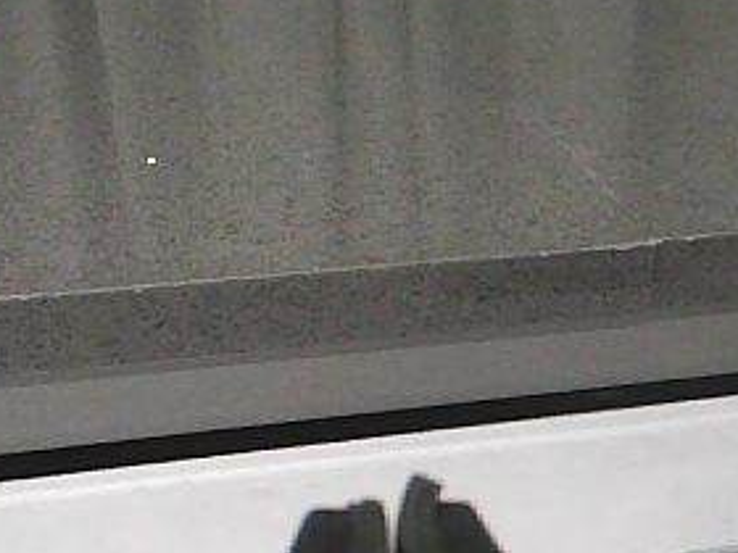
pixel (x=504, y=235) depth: 24in
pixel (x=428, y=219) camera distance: 25in
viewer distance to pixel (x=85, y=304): 23in
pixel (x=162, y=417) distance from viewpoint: 24in
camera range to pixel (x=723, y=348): 26in
